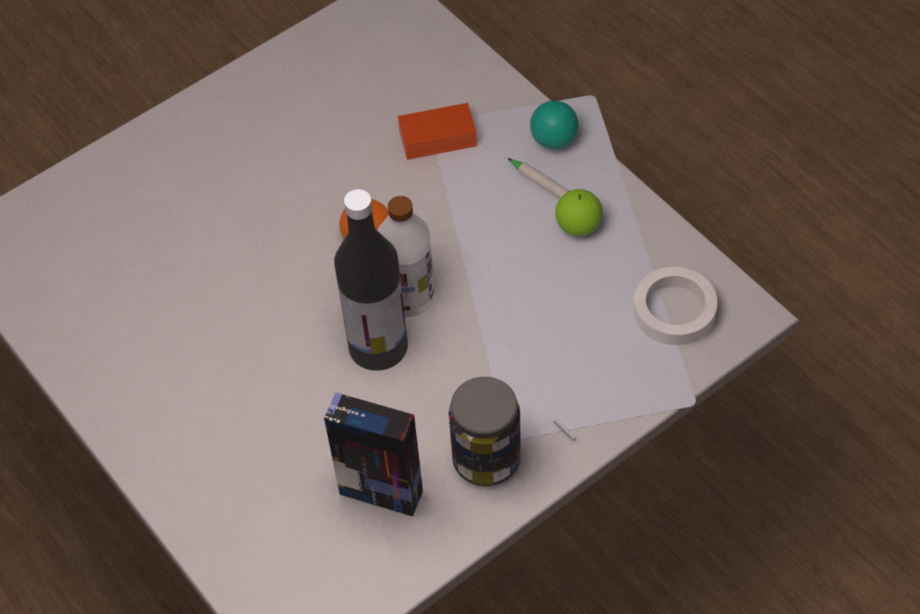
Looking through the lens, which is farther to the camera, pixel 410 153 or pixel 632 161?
pixel 632 161

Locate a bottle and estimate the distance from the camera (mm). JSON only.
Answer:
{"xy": [410, 254], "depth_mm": 1999}

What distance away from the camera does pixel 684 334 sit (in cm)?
205.0

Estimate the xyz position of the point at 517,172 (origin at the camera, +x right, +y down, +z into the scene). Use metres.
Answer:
(0.078, -0.185, 2.236)

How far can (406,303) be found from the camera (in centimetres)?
208.2

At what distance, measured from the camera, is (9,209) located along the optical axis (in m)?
2.232

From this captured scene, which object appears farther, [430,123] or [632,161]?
[632,161]

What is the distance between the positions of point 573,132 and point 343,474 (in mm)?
605

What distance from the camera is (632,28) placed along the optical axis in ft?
10.510

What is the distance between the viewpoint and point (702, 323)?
205.7cm

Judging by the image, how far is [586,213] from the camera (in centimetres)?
212.7

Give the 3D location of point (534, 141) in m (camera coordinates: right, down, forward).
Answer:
(0.103, -0.229, 2.266)

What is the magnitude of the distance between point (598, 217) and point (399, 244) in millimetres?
297

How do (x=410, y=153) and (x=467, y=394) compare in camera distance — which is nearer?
(x=467, y=394)

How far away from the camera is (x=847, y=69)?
312.3 centimetres

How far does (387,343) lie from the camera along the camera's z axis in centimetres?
201.8

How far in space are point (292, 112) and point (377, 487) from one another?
2.119 ft

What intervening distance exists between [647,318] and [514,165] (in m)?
0.311
